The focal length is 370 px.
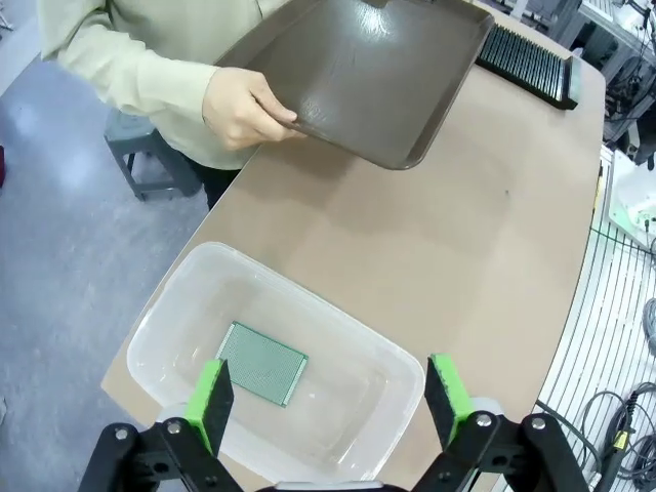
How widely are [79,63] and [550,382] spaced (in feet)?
3.163

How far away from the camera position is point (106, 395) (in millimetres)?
1256

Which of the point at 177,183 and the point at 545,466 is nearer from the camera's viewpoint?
the point at 545,466

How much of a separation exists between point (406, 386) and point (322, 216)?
0.917ft

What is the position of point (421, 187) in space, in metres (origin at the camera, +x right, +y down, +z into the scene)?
(0.153, -0.104, 0.587)

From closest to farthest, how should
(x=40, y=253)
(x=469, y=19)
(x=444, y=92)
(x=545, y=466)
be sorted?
(x=545, y=466) → (x=444, y=92) → (x=469, y=19) → (x=40, y=253)

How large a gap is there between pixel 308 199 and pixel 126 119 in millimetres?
1056

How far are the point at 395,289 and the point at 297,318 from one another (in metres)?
0.147

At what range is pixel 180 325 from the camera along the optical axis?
1.575ft

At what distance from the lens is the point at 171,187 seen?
1.509 m

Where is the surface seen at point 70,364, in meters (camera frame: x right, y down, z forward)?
(-1.125, 0.495, 1.283)

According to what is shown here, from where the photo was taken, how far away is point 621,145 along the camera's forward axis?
165.7cm

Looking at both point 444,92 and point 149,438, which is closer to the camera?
point 149,438

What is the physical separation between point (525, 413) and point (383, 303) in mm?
286

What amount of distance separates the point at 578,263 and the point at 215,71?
0.643 metres

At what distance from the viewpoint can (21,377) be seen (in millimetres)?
1237

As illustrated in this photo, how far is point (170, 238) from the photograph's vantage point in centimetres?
146.9

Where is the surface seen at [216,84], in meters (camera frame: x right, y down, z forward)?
(-0.124, -0.185, 0.371)

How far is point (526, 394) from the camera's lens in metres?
0.483

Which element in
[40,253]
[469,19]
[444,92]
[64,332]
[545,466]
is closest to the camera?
[545,466]

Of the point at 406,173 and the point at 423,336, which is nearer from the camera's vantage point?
the point at 423,336

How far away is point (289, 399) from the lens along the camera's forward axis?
0.475 m

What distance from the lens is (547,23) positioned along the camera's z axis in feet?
6.590
